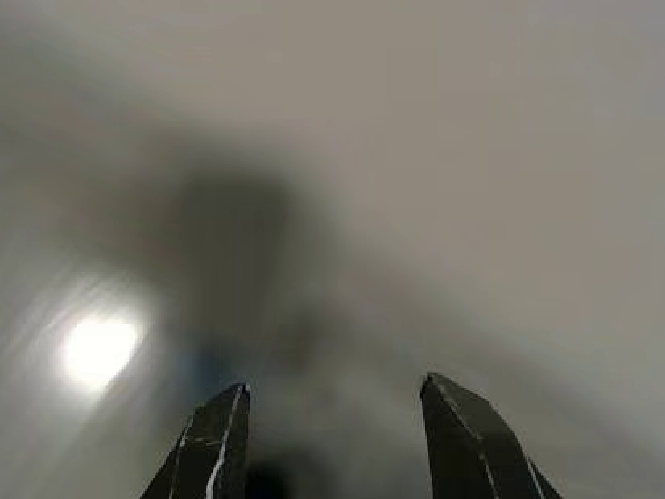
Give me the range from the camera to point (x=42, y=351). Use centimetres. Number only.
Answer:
58.6
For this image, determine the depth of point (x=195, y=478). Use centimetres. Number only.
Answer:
8.2
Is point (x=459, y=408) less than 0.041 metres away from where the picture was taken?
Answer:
No
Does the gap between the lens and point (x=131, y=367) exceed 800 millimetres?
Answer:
No
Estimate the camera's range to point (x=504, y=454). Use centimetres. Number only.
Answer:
8.4
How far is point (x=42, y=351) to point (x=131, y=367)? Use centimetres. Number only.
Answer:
8.1
